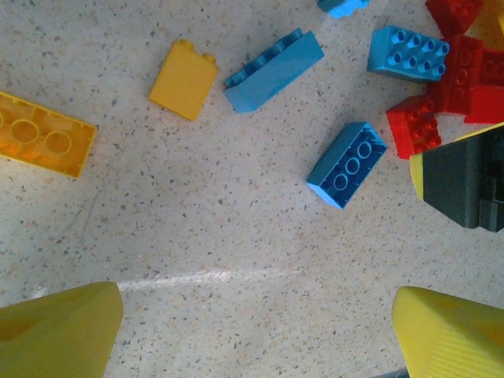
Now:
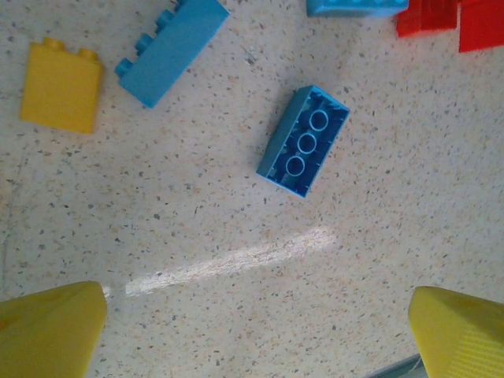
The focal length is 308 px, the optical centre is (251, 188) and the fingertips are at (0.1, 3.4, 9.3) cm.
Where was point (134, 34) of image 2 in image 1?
[241, 52]
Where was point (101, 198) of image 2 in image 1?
[182, 176]
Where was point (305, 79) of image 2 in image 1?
[354, 117]
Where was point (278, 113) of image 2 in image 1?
[330, 138]
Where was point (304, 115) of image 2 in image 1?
[353, 143]
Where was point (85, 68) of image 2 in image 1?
[207, 68]
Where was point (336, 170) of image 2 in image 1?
[362, 194]
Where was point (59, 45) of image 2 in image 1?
[191, 46]
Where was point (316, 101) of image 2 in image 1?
[362, 135]
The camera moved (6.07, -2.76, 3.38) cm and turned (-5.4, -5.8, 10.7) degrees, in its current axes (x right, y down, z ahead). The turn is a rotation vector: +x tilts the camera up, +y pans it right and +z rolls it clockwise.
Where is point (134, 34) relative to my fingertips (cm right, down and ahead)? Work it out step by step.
Match in image 1: (241, 52)
Lens distortion: small
Without the rotation = (241, 52) rotated by (5.4, 5.8, -10.7) degrees = (243, 18)
Disparity in x = 243 - 134 = 109 px
Pixels from centre = 243 - 251 = -8 px
Depth = (focal length * move right - pixels from centre * move ahead) / disparity = (308 * 6.07 - (-8) * 3.38) / 109 = (1869.56 - (-27.04)) / 109 = 1896.6 / 109 = 17.4 cm
Right of the camera = (x - centre x) * depth / focal length = (134 - 251) * 17.4 / 308 = -6.6 cm
Down from the camera = (y - centre y) * depth / focal length = (34 - 188) * 17.4 / 308 = -8.7 cm
From the fingertips = (right, down, depth) - fingertips = (-6.6, -8.7, 17.4) - (0.1, 3.4, 9.3) = (-6.7, -12.1, 8.1) cm
Between the fingers? no
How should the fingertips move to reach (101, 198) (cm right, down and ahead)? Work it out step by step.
Match in image 1: (182, 176)
Lens distortion: small
Without the rotation = (182, 176) rotated by (5.4, 5.8, -10.7) degrees = (210, 157)
Disparity in x = 210 - 101 = 109 px
Pixels from centre = 210 - 251 = -41 px
Depth = (focal length * move right - pixels from centre * move ahead) / disparity = (308 * 6.07 - (-41) * 3.38) / 109 = (1869.56 - (-138.58)) / 109 = 2008.14 / 109 = 18.4 cm
Right of the camera = (x - centre x) * depth / focal length = (101 - 251) * 18.4 / 308 = -9.0 cm
Down from the camera = (y - centre y) * depth / focal length = (198 - 188) * 18.4 / 308 = 0.6 cm
From the fingertips = (right, down, depth) - fingertips = (-9.0, 0.6, 18.4) - (0.1, 3.4, 9.3) = (-9.1, -2.8, 9.1) cm
Between the fingers? no
